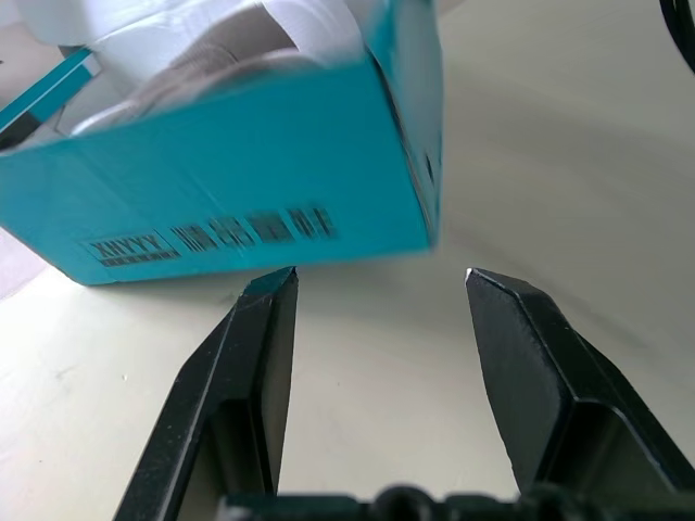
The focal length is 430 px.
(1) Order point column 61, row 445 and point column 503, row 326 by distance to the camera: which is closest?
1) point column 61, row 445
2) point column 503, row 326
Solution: 2) point column 503, row 326
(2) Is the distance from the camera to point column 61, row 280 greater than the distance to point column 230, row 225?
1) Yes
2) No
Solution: 1) Yes
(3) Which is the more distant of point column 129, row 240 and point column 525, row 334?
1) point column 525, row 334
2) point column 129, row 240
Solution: 2) point column 129, row 240
